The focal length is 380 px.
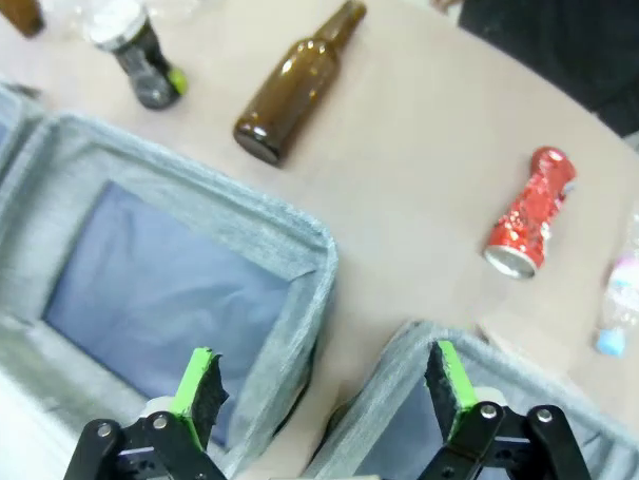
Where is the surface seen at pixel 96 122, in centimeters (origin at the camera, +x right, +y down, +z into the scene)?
(-18.4, -9.8, 26.9)

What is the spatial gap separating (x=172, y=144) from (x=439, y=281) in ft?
0.95

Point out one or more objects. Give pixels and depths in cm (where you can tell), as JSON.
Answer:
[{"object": "crushed red can", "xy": [529, 213], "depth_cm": 30.2}, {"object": "brown glass bottle", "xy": [293, 91]}]

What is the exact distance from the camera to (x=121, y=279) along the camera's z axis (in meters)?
0.33

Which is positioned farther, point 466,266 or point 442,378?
point 466,266

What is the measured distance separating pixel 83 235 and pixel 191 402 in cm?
31.6

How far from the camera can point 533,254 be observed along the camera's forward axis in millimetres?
289

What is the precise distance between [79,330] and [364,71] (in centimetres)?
39.1

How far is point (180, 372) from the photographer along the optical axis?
31.5 centimetres

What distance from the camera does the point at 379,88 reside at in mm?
364

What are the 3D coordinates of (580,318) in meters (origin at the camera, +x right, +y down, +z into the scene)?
(0.265, 0.077, 0.320)

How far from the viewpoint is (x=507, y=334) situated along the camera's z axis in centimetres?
32.1

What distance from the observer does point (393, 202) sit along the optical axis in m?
0.34

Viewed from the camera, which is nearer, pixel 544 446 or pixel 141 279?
pixel 544 446

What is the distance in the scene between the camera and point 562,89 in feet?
1.56

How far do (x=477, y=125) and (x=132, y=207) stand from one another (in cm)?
35.3

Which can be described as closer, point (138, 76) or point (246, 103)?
point (138, 76)

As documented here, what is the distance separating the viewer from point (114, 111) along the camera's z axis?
0.37 metres
